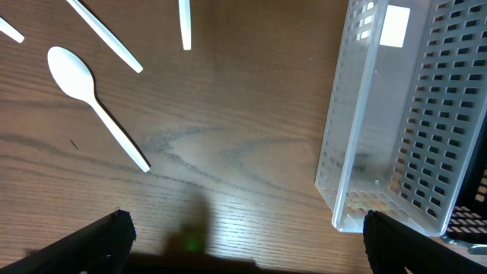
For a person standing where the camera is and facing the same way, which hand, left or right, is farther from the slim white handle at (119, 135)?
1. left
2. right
2.
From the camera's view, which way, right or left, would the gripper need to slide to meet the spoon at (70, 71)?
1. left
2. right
1.
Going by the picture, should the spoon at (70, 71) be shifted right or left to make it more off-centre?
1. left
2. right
1.
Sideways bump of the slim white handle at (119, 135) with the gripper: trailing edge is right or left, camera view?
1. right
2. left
1.
